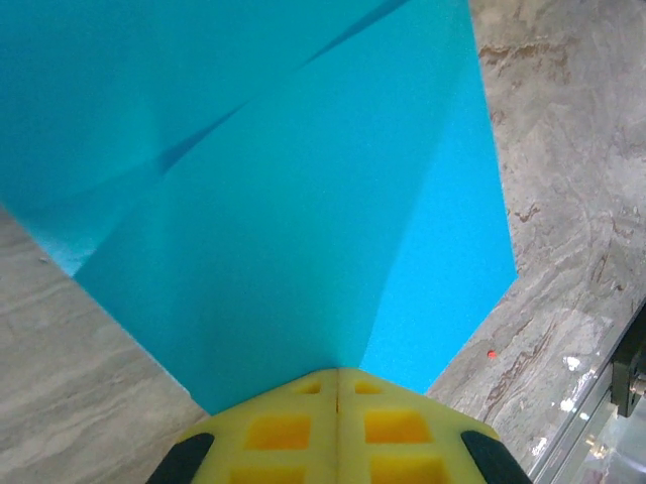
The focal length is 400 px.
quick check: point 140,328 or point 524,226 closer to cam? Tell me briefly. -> I'd say point 140,328.
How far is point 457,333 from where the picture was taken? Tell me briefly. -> The depth is 12.2 centimeters.
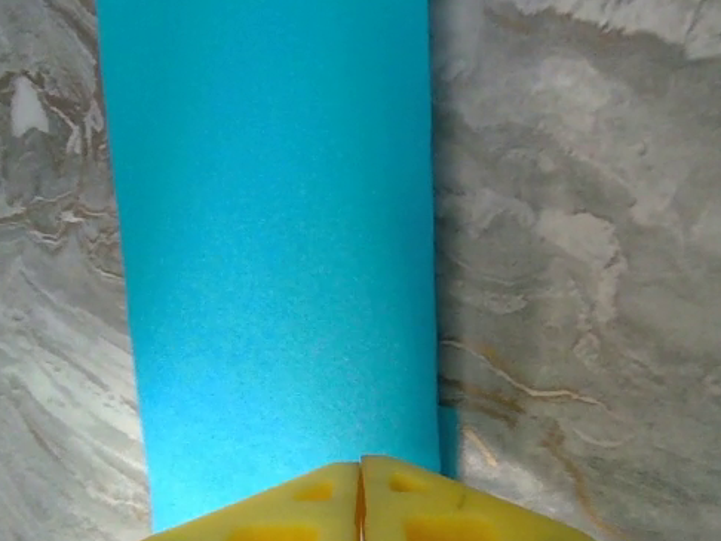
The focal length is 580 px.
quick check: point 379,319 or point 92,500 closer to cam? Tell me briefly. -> I'd say point 379,319.
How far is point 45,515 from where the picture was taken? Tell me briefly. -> The depth is 21.1 centimeters.
